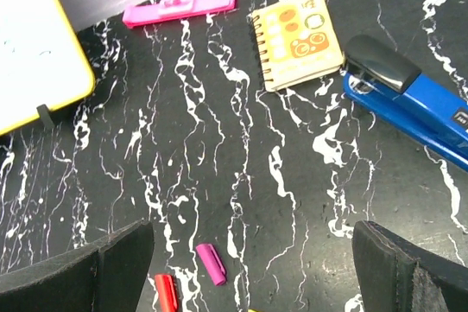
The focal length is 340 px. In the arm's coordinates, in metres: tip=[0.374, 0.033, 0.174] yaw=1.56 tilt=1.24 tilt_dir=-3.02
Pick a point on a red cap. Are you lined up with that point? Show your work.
Red cap: pixel (163, 280)
Spot straight below the gripper: (322, 264)
Gap right in the image ≈ -0.151 m
Gap up in the image ≈ -0.010 m
Image right, in the arm's axes = (cos(yaw), sin(yaw)) = (cos(1.56), sin(1.56)) = (0.011, 1.000)
Image up, in the arm's axes = (-sin(yaw), cos(yaw)) = (-1.000, 0.011)
Move = gap right × image right + gap up × image up = -0.151 × (0.011, 1.000) + (-0.010) × (-1.000, 0.011) = (0.008, -0.151) m
New position = tip + move = (0.374, 0.033) + (0.008, -0.151) = (0.382, -0.118) m
Distance to move = √(0.008² + (-0.151)²) = 0.151 m
Lined up (within 0.02 m)? 0.151 ≥ 0.02, so no
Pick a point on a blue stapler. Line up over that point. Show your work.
Blue stapler: pixel (384, 81)
Spot straight below the gripper: (322, 264)
Gap right in the image ≈ 0.068 m
Gap up in the image ≈ 0.132 m
Image right, in the arm's axes = (cos(yaw), sin(yaw)) = (cos(1.56), sin(1.56)) = (0.011, 1.000)
Image up, in the arm's axes = (-sin(yaw), cos(yaw)) = (-1.000, 0.011)
Move = gap right × image right + gap up × image up = 0.068 × (0.011, 1.000) + 0.132 × (-1.000, 0.011) = (-0.131, 0.069) m
New position = tip + move = (0.374, 0.033) + (-0.131, 0.069) = (0.243, 0.102) m
Distance to move = √((-0.131)² + 0.069²) = 0.148 m
Lined up already (within 0.02 m)? 0.148 ≥ 0.02, so no
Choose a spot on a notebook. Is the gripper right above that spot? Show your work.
Notebook: pixel (298, 44)
Spot straight below the gripper: (322, 264)
Gap right in the image ≈ -0.009 m
Gap up in the image ≈ 0.223 m
Image right, in the arm's axes = (cos(yaw), sin(yaw)) = (cos(1.56), sin(1.56)) = (0.011, 1.000)
Image up, in the arm's axes = (-sin(yaw), cos(yaw)) = (-1.000, 0.011)
Move = gap right × image right + gap up × image up = -0.009 × (0.011, 1.000) + 0.223 × (-1.000, 0.011) = (-0.223, -0.007) m
New position = tip + move = (0.374, 0.033) + (-0.223, -0.007) = (0.151, 0.026) m
Distance to move = √((-0.223)² + (-0.007)²) = 0.223 m
Lined up (within 0.02 m)? 0.223 ≥ 0.02, so no
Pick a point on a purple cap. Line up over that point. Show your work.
Purple cap: pixel (207, 253)
Spot straight below the gripper: (322, 264)
Gap right in the image ≈ -0.105 m
Gap up in the image ≈ 0.014 m
Image right, in the arm's axes = (cos(yaw), sin(yaw)) = (cos(1.56), sin(1.56)) = (0.011, 1.000)
Image up, in the arm's axes = (-sin(yaw), cos(yaw)) = (-1.000, 0.011)
Move = gap right × image right + gap up × image up = -0.105 × (0.011, 1.000) + 0.014 × (-1.000, 0.011) = (-0.015, -0.105) m
New position = tip + move = (0.374, 0.033) + (-0.015, -0.105) = (0.359, -0.072) m
Distance to move = √((-0.015)² + (-0.105)²) = 0.106 m
Lined up already (within 0.02 m)? 0.106 ≥ 0.02, so no
